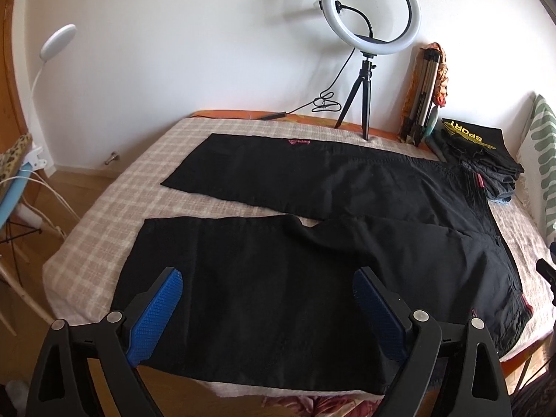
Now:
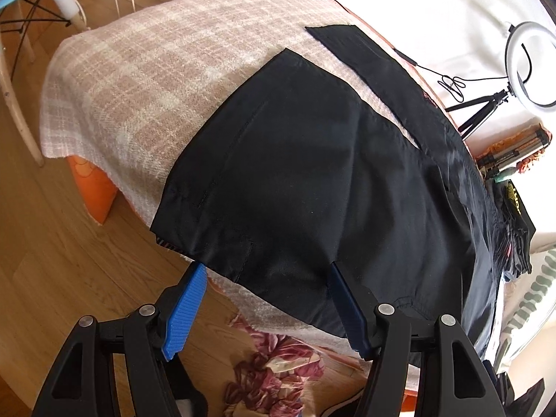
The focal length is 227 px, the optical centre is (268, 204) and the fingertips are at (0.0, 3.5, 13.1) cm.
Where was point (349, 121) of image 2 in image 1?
[189, 248]
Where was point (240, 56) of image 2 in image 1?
[122, 245]
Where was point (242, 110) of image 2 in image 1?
[128, 280]
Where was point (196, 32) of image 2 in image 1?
[99, 240]
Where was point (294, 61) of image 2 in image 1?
[149, 228]
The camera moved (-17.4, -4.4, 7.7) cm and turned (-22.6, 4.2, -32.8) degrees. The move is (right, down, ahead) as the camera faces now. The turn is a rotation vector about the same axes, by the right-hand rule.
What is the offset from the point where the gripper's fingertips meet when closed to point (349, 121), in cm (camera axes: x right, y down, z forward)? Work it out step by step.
In image 1: (189, 248)
Lens distortion: too large to triangulate
Depth: about 17.7 cm
Right of the camera: about 7.0 cm
Down from the camera: about -7.1 cm
Offset = (right, down, depth) - fingertips = (7.0, -7.1, 17.7) - (0.0, 3.5, 13.1) = (7.0, -10.6, 4.6) cm
If I closed now, would that point be between the fingertips? no
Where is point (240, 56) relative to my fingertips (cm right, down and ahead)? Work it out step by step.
In image 1: (122, 245)
Lens distortion: too large to triangulate
Depth: about 15.8 cm
Right of the camera: about -2.3 cm
Down from the camera: about -12.2 cm
Offset = (right, down, depth) - fingertips = (-2.3, -12.2, 15.8) - (0.0, 3.5, 13.1) = (-2.3, -15.7, 2.7) cm
If I closed now, would that point be between the fingertips? no
